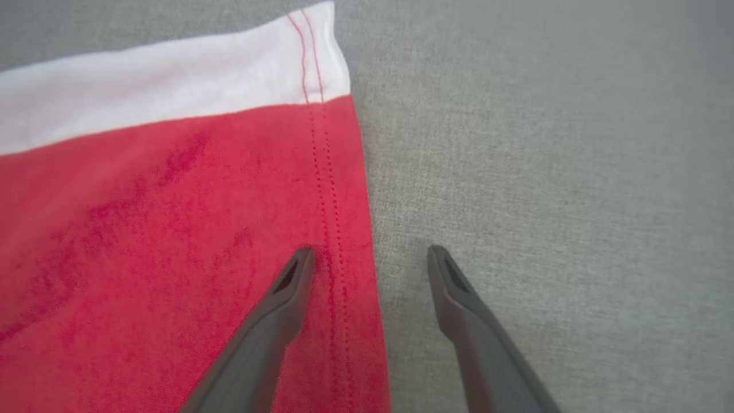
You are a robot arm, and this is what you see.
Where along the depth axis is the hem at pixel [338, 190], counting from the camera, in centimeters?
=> About 11cm from the camera.
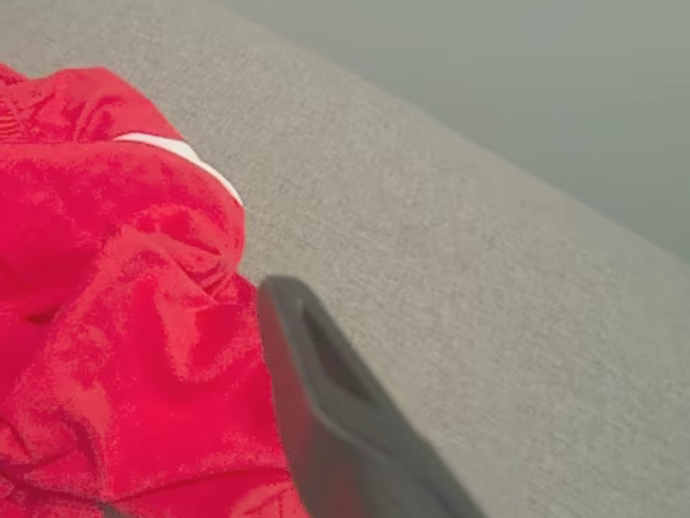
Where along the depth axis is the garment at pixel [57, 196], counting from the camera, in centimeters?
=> About 23cm from the camera.
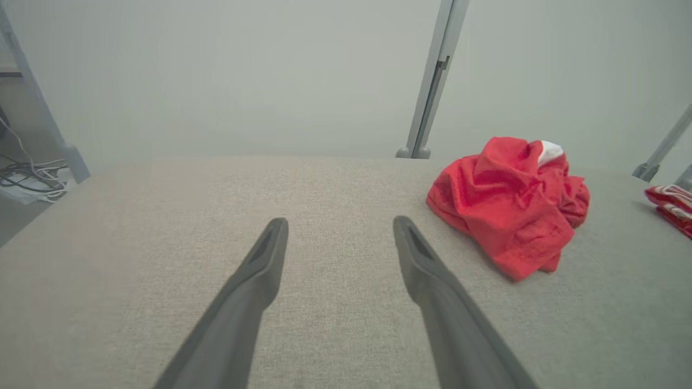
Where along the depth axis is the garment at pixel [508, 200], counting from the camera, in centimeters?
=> About 26cm from the camera.
